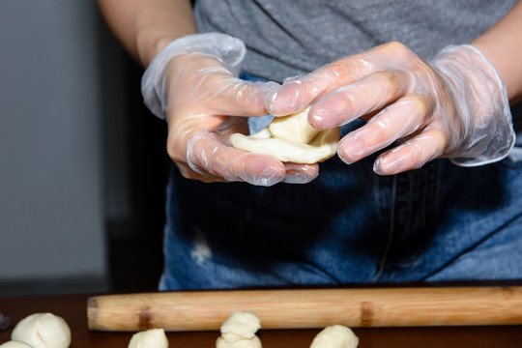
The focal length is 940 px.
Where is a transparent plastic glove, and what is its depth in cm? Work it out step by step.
Location: (408, 106)
Edges: (269, 95), (510, 116)
Size in the image = √((510 - 269)² + (116 - 95)²) = 242 px
Real size ≈ 18.2 cm
Depth = focal length · real size / size in the image = 940 · 18.2 / 242 = 70.7 cm
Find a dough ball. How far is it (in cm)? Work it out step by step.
Location: (290, 148)
Edges: (230, 142), (336, 148)
Size in the image = √((336 - 230)² + (148 - 142)²) = 106 px
Real size ≈ 8.3 cm
Depth = focal length · real size / size in the image = 940 · 8.3 / 106 = 73.6 cm
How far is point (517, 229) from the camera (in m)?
0.89
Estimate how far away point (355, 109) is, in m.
0.67
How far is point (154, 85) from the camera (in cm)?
85.8
